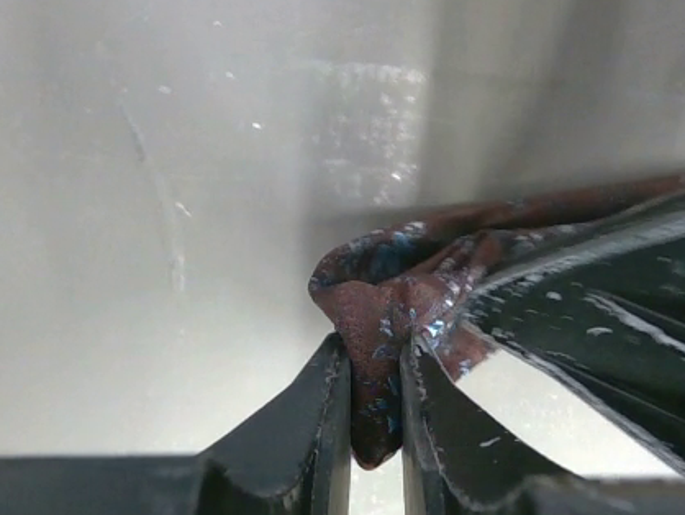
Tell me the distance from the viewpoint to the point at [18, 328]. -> Somewhere near 159 millimeters.
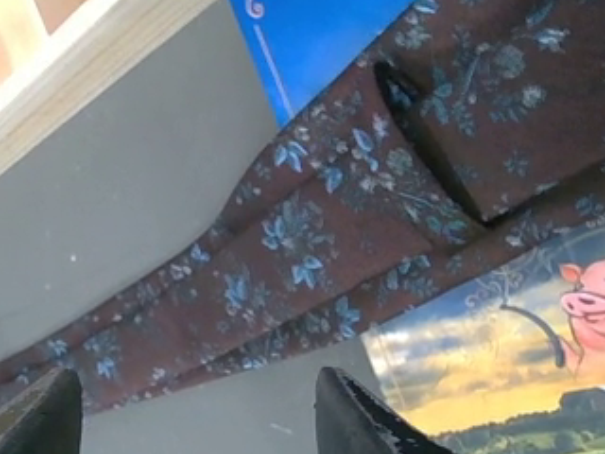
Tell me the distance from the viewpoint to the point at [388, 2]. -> Somewhere near 197 millimeters.
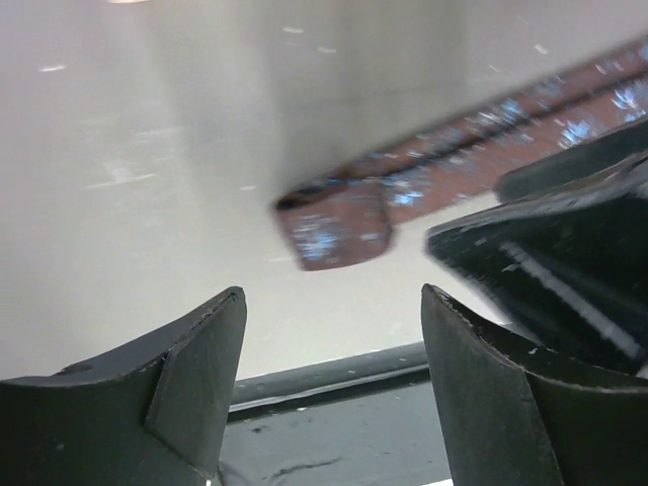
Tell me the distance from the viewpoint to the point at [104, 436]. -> Somewhere near 60 millimeters.
